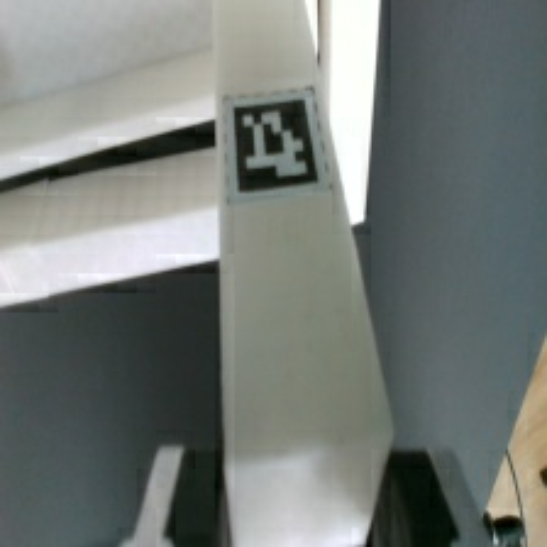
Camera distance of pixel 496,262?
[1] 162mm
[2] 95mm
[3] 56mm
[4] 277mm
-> [4]
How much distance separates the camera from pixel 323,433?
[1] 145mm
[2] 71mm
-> [2]
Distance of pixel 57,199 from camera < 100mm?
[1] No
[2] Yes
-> [1]
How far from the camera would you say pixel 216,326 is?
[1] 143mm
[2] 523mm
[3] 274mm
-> [3]
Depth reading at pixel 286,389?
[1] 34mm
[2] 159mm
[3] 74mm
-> [3]
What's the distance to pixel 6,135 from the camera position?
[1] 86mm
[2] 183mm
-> [2]
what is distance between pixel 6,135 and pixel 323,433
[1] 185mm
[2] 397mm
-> [1]
